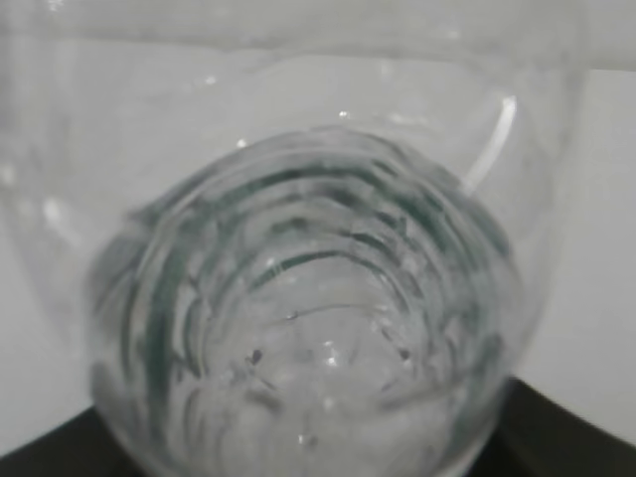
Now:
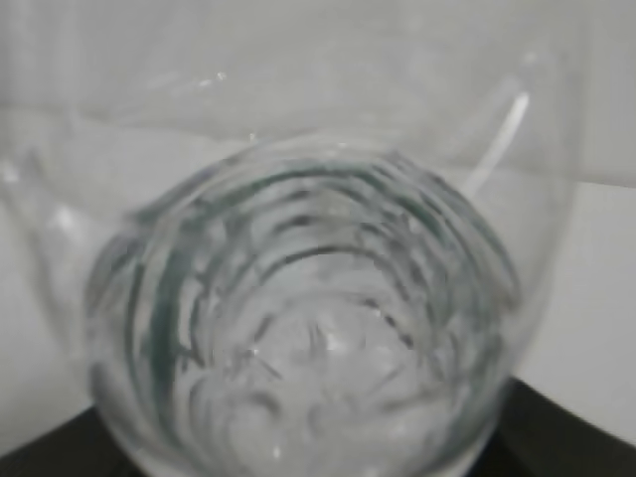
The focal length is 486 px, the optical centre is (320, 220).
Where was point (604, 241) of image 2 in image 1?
out of view
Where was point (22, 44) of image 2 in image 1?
out of view
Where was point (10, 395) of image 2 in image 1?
[4, 332]
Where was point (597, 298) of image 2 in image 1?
out of view
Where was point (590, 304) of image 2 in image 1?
out of view
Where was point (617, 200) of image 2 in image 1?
out of view
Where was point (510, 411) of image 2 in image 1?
on the gripper
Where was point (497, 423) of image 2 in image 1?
on the gripper
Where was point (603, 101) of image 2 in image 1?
out of view
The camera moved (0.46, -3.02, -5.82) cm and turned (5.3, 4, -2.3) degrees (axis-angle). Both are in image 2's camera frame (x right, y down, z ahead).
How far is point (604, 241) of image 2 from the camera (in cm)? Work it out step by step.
In image 1: out of view, so can't triangulate
Estimated depth ≈ 42.5 cm
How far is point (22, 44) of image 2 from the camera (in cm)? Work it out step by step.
In image 1: out of view, so can't triangulate
Estimated depth ≈ 47.6 cm
